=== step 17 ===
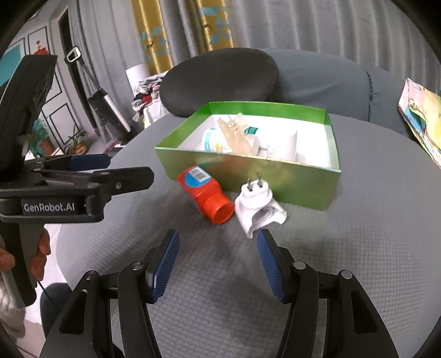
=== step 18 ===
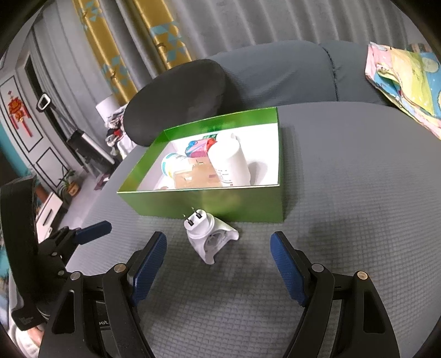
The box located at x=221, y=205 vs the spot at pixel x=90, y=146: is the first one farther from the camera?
nope
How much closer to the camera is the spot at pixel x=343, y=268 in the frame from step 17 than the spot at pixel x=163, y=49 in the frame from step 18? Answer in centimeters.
53 centimeters
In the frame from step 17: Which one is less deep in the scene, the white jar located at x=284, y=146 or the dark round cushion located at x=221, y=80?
the white jar
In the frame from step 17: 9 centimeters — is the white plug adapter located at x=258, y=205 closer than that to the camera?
nope
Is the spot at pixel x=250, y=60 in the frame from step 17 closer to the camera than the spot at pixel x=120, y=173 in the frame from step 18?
yep
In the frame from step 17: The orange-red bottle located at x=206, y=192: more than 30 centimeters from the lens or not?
nope
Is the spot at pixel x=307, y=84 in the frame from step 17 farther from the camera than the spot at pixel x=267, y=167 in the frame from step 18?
yep
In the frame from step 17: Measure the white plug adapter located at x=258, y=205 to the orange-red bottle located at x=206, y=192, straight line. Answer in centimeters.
6 centimeters
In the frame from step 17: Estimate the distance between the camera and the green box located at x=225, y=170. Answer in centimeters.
21 centimeters
